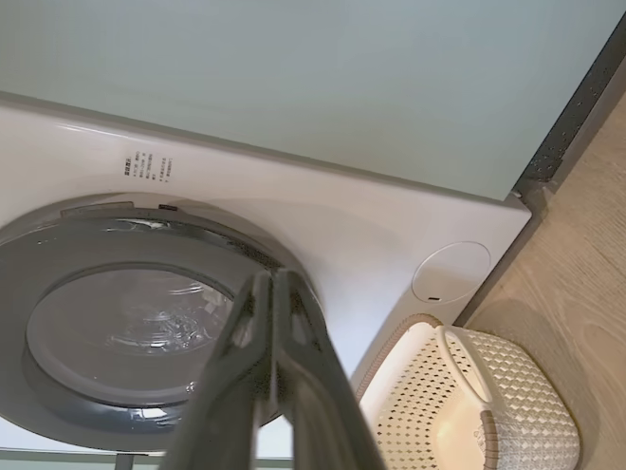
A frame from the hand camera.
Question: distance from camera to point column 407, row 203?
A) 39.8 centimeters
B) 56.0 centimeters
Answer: B) 56.0 centimeters

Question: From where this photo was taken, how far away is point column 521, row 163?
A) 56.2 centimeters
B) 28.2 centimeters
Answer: A) 56.2 centimeters

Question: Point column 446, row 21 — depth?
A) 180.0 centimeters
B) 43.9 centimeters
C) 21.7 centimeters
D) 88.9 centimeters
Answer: B) 43.9 centimeters

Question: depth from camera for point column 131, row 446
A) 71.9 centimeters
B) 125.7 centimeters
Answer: A) 71.9 centimeters

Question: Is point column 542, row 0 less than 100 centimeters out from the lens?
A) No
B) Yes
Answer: B) Yes

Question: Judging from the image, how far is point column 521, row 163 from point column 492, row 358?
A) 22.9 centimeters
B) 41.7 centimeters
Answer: A) 22.9 centimeters

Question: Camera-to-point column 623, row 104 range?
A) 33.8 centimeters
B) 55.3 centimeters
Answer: B) 55.3 centimeters

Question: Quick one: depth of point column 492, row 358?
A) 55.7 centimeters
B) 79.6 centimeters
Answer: A) 55.7 centimeters

